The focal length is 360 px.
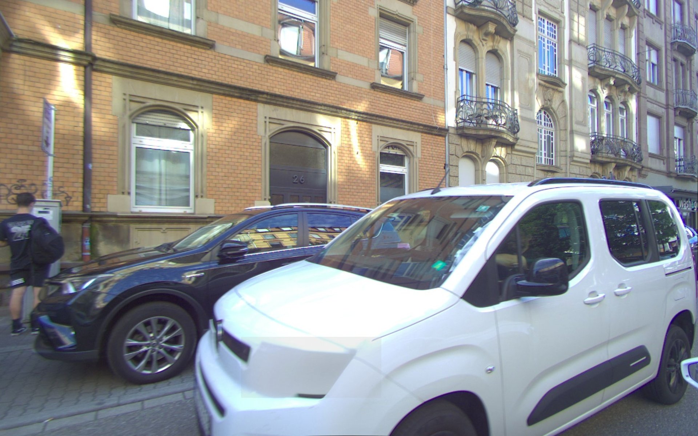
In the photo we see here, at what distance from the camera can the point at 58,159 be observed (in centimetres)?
589

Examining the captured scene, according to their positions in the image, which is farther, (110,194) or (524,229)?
(110,194)

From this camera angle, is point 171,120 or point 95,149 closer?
point 95,149

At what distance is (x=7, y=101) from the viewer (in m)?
5.60

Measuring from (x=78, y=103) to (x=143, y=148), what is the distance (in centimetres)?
132

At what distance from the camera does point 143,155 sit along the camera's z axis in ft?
23.6

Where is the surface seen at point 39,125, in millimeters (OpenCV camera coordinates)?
(-4608, -1353, 5275)

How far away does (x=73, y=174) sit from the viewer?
601 centimetres

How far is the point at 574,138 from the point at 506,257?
14843mm

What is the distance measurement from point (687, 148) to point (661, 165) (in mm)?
3837

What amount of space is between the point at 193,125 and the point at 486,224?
21.9 ft

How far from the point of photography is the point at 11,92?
5.62 m

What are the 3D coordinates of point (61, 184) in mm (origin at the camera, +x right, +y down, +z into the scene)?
(-4822, -586, 5947)

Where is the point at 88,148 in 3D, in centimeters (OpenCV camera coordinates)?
(-458, -121, 623)

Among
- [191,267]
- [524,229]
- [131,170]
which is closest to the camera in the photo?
[524,229]

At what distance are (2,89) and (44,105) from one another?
29.3 inches

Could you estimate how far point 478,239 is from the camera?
78.3 inches

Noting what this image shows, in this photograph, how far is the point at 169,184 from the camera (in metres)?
7.46

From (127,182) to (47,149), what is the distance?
4.20ft

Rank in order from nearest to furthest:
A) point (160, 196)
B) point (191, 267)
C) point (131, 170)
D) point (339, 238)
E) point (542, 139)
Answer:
point (339, 238), point (191, 267), point (131, 170), point (160, 196), point (542, 139)

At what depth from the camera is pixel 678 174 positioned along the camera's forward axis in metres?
20.0

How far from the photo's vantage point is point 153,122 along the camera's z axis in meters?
7.01

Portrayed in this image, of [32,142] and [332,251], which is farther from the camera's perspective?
[32,142]
